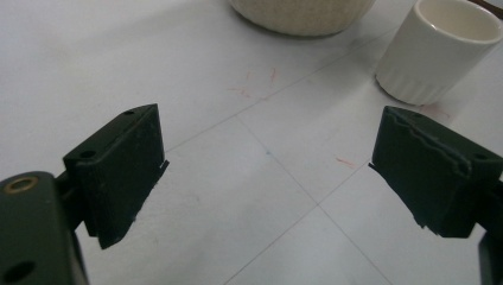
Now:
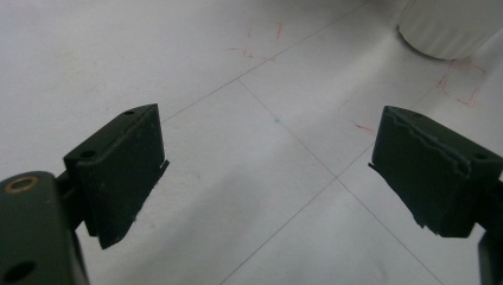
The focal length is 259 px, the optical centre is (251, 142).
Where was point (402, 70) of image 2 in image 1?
[379, 112]
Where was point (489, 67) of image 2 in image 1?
[453, 112]
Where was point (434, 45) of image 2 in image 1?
[405, 93]
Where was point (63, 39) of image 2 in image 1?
[87, 76]
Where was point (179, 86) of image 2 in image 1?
[185, 119]
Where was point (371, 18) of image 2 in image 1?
[353, 66]
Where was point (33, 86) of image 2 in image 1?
[59, 115]
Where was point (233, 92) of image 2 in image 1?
[231, 126]
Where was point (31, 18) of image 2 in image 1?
[61, 57]
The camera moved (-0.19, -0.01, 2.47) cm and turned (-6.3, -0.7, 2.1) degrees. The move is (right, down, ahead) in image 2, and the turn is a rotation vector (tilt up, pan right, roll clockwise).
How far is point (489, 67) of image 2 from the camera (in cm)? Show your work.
Match in image 1: (453, 112)
Lens distortion: small
With the camera's turn undone = (453, 112) rotated by (6.3, 0.7, -2.1) degrees = (461, 74)
Parallax in x = 461 − 489 = -28 px
Pixels from centre = 461 − 251 = 210 px
Depth = (focal length × move right − pixels from centre × move ahead) / parallax = (259 × (-0.19) − 210 × 2.47) / (-28) = (-49.21 − 518.7) / (-28) = -567.91 / (-28) = 20.3 cm
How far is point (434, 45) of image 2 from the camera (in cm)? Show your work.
Match in image 1: (405, 93)
Lens distortion: small
With the camera's turn undone = (405, 93) rotated by (6.3, 0.7, -2.1) degrees = (411, 56)
Parallax in x = 411 − 434 = -23 px
Pixels from centre = 411 − 251 = 160 px
Depth = (focal length × move right − pixels from centre × move ahead) / parallax = (259 × (-0.19) − 160 × 2.47) / (-23) = (-49.21 − 395.2) / (-23) = -444.41 / (-23) = 19.3 cm
